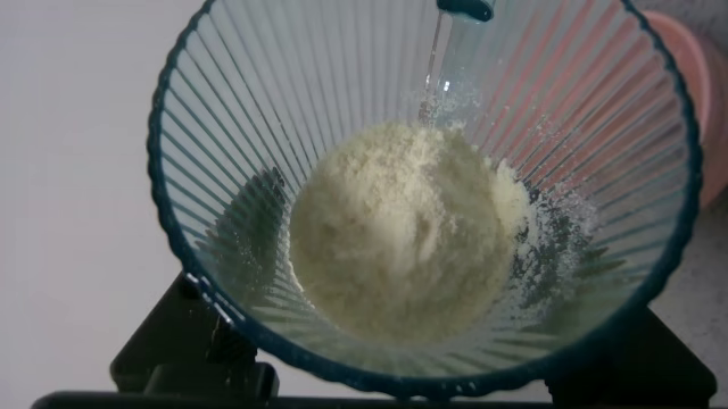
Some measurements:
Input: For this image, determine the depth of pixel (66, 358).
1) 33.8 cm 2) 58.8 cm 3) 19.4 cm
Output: 1)
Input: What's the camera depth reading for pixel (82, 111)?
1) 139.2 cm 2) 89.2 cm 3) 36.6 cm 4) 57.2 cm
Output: 3)
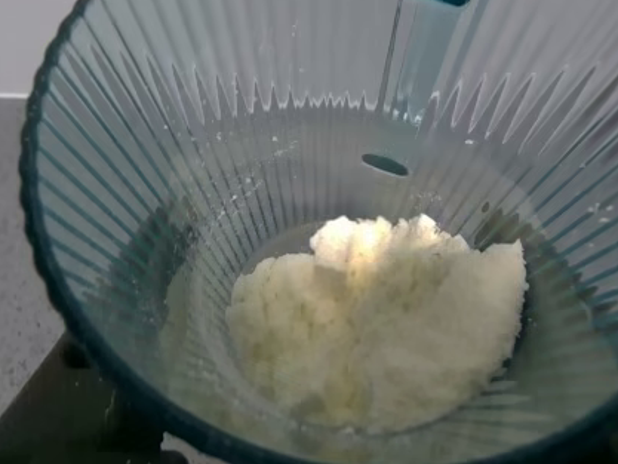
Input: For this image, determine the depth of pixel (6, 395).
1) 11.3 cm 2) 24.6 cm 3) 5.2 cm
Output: 2)
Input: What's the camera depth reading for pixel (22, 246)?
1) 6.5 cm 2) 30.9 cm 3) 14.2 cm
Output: 2)
